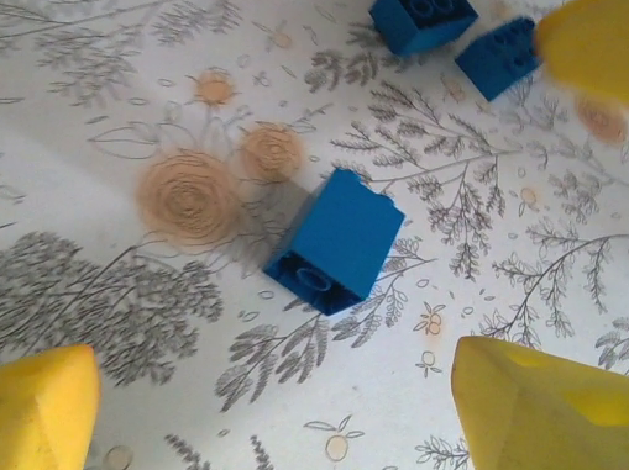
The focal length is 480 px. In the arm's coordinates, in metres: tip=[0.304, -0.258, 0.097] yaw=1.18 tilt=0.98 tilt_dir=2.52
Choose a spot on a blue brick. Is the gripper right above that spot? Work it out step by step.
Blue brick: at (329, 259)
Where the gripper would land: (199, 398)
Gap right in the picture ~ 0.035 m
Gap up in the picture ~ 0.041 m
Picture right, in the arm's axes = (cos(yaw), sin(yaw)) = (cos(1.18), sin(1.18)) = (0.381, 0.925)
Picture up, in the arm's axes = (-sin(yaw), cos(yaw)) = (-0.925, 0.381)
Move = gap right * picture right + gap up * picture up = 0.035 * (0.381, 0.925) + 0.041 * (-0.925, 0.381) = (-0.025, 0.048) m
Goal = tip + move = (0.304, -0.258) + (-0.025, 0.048) = (0.279, -0.210) m
Length of the move = sqrt((-0.025)**2 + 0.048**2) = 0.054 m
Lined up (within 0.02 m)? 0.054 >= 0.02, so no
